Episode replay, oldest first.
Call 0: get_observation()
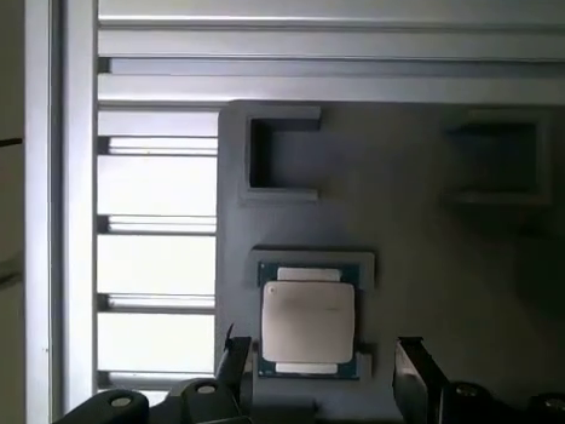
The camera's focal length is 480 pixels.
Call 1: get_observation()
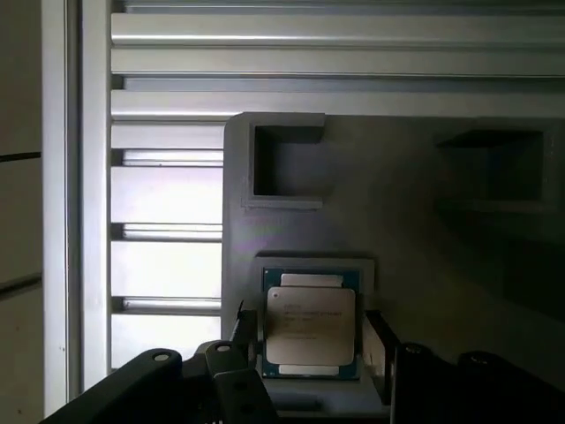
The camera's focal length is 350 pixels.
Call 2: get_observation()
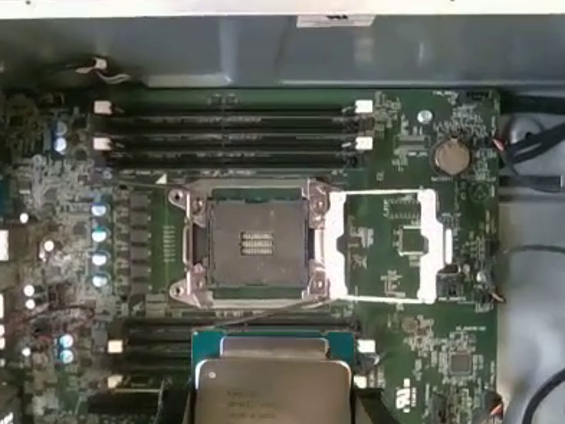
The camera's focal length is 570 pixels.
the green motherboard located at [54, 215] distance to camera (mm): 326
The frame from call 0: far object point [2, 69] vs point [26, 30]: point [2, 69]
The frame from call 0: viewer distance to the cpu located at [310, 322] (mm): 218
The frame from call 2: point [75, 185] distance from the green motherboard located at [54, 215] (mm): 21
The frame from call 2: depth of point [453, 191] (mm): 349
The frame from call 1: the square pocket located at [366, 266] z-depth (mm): 167
